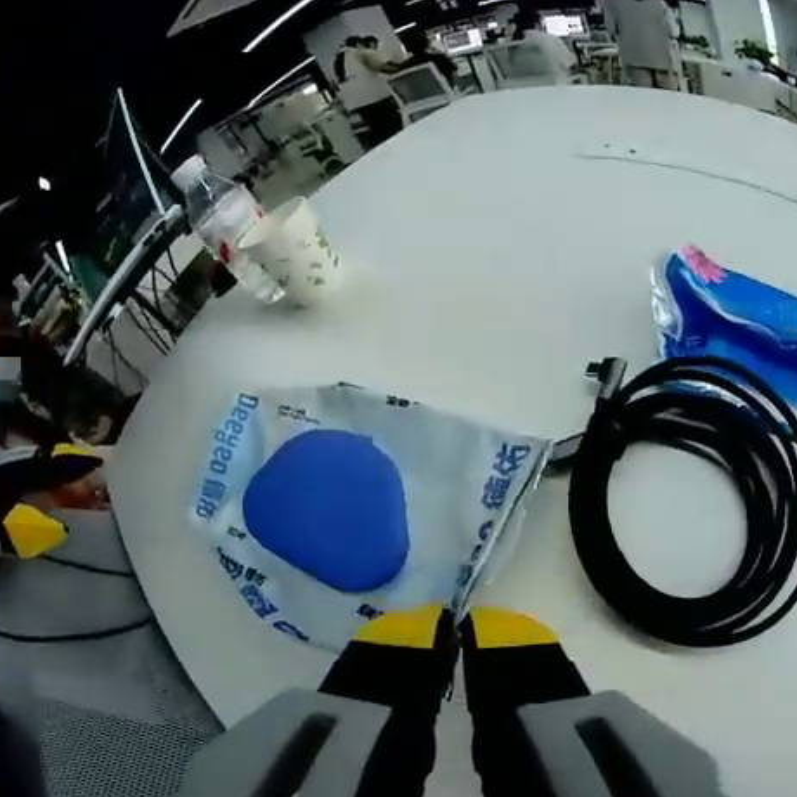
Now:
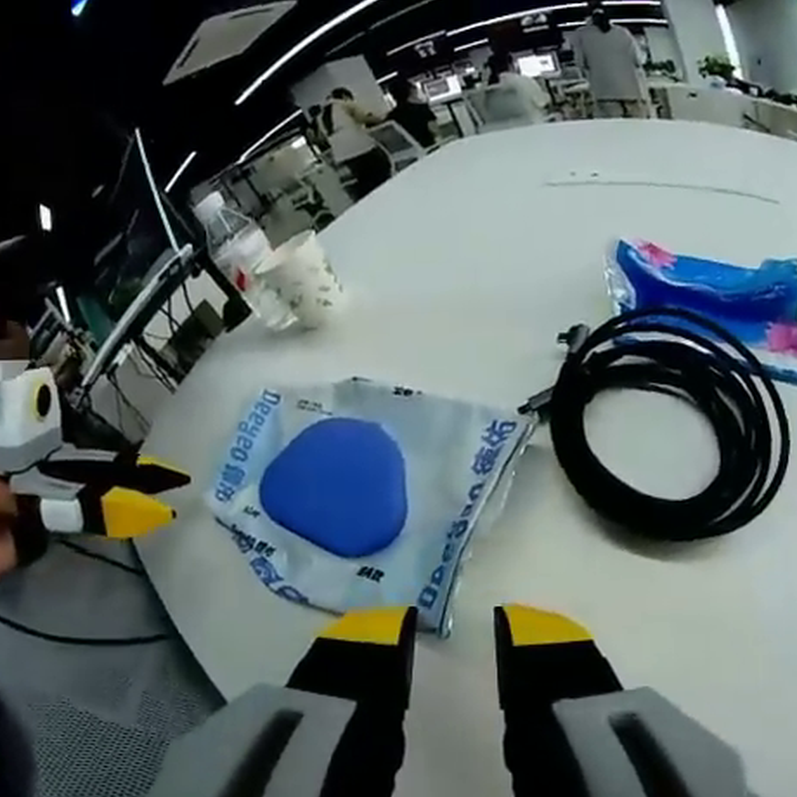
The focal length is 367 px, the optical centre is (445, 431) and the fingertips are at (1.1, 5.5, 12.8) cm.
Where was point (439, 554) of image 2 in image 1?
[446, 599]
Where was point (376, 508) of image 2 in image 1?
[374, 539]
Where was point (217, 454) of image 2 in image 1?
[195, 465]
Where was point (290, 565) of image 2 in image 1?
[283, 597]
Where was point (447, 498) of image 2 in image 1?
[455, 535]
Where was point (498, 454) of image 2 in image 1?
[509, 486]
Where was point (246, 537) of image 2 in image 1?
[234, 563]
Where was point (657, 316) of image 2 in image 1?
[708, 366]
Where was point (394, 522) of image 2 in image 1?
[394, 557]
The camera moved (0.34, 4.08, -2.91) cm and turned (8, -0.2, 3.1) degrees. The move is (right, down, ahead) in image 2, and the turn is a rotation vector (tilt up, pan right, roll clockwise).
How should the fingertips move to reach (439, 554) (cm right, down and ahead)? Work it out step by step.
Match in image 1: (446, 599)
Lens distortion: too large to triangulate
Depth ≈ 14.6 cm
Right of the camera ≈ -0.3 cm
Down from the camera ≈ 5.1 cm
Offset = (right, down, depth) - fingertips = (-0.3, 5.1, 14.6) - (1.1, 5.5, 12.8) = (-1.4, -0.4, 1.8) cm
Between the fingers? no
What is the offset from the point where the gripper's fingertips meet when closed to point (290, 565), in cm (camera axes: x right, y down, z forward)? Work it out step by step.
Match in image 1: (283, 597)
Lens distortion: too large to triangulate
Depth ≈ 17.5 cm
Right of the camera ≈ -8.4 cm
Down from the camera ≈ 7.2 cm
Offset = (right, down, depth) - fingertips = (-8.4, 7.2, 17.5) - (1.1, 5.5, 12.8) = (-9.5, 1.7, 4.7) cm
Between the fingers? no
